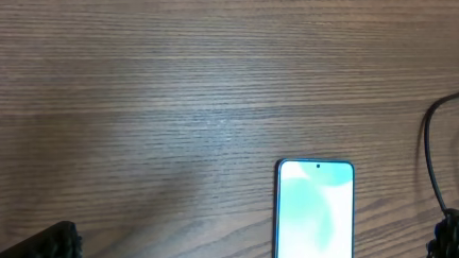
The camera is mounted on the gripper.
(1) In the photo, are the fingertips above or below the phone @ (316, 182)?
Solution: Below
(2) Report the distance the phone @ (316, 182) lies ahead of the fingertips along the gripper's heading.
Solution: 181 mm
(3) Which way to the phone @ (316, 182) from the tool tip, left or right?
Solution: Right
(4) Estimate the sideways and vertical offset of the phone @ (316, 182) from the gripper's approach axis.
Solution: 61 mm to the right, 114 mm down
